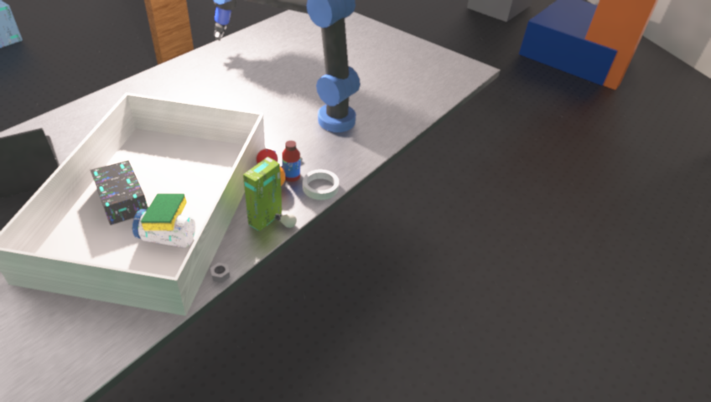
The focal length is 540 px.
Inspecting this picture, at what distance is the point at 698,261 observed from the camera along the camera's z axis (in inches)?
88.39

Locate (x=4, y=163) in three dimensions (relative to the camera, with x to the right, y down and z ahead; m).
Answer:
(-0.831, -0.088, 1.269)

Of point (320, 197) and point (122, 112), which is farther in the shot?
point (122, 112)

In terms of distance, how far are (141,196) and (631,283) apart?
6.086 ft

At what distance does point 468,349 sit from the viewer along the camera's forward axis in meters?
1.866

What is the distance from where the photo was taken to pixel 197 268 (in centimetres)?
115.6

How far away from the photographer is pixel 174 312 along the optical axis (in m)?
1.131

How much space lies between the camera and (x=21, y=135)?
122.9cm

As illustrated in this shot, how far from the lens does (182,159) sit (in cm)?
150.0

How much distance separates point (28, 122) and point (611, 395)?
202.3 centimetres

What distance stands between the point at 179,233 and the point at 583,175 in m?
2.076

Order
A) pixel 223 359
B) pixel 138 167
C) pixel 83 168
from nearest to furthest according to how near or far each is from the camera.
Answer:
pixel 83 168 → pixel 138 167 → pixel 223 359

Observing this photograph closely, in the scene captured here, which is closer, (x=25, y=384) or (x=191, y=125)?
(x=25, y=384)

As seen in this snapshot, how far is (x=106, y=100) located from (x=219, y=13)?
0.453 metres

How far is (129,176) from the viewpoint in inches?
52.84

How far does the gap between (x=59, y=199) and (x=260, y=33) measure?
3.569 feet

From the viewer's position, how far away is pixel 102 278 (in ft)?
3.567

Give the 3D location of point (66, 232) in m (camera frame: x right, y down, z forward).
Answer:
(-0.689, 0.075, 1.277)

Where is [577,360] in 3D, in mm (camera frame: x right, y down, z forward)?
(771, 555, 1861)

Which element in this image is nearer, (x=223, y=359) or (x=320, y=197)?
(x=320, y=197)

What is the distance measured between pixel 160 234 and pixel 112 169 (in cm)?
26.8

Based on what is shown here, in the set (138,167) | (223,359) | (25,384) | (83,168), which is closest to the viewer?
(25,384)

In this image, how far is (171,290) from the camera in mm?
1076
